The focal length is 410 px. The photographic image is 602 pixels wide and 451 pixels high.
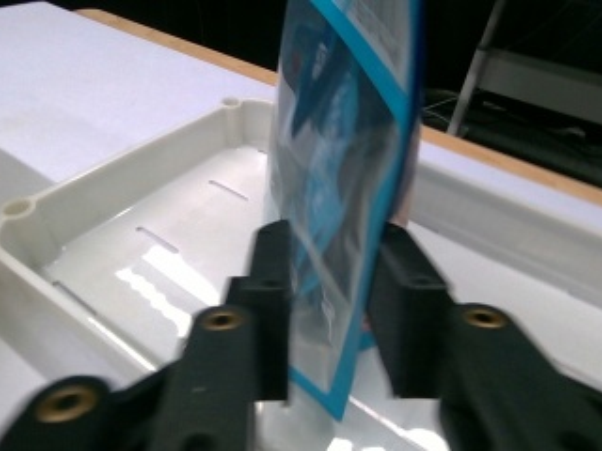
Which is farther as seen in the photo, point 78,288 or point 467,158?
point 467,158

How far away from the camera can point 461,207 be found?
0.860ft

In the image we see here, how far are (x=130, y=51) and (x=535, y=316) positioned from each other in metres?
0.468

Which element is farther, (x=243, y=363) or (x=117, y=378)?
(x=117, y=378)

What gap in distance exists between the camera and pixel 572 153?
5.405 ft

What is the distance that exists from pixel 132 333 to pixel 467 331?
6.95 inches

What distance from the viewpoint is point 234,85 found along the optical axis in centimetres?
41.5

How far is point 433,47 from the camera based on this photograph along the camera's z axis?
5.891 ft

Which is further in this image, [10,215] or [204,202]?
[204,202]

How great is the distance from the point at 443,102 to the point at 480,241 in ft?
5.768

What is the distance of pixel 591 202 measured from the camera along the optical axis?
33.6cm

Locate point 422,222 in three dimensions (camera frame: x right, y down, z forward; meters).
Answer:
(0.081, -0.002, 0.275)

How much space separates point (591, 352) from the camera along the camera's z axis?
0.214 m

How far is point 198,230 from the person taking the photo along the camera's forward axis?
0.255 meters

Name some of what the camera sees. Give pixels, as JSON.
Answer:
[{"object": "pouch", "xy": [347, 170]}]

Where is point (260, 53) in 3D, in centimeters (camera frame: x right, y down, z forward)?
(-15.2, -64.9, 153.5)

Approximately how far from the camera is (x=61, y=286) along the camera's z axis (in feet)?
0.708

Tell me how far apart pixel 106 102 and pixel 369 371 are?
0.328 metres
